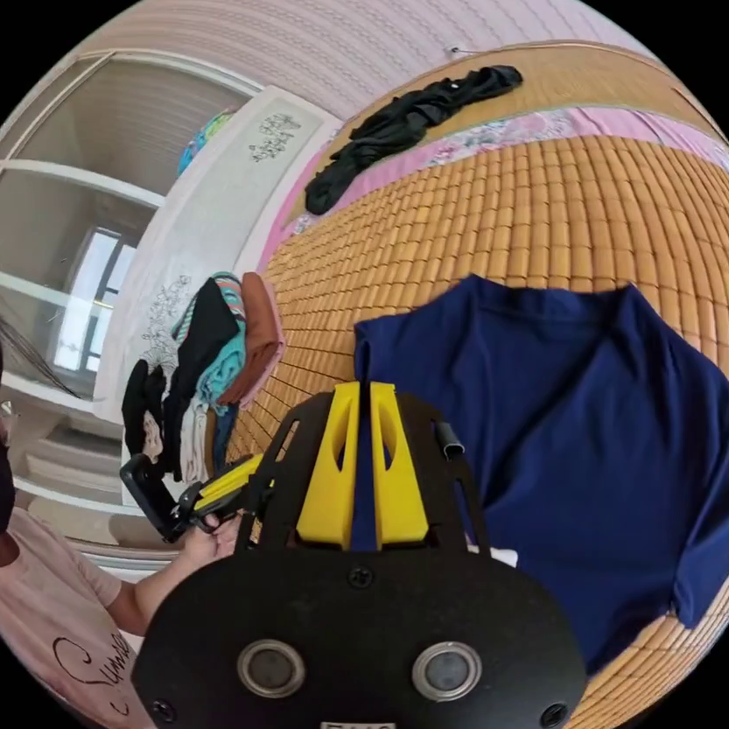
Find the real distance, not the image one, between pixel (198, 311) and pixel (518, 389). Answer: 0.618m.
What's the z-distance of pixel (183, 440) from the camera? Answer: 0.560m.
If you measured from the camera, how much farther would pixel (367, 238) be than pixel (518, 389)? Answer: 0.242m.
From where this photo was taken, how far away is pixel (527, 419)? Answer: 0.178m.
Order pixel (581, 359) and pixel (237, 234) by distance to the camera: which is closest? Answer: Pixel (581, 359).
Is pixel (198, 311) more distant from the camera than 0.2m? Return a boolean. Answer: True
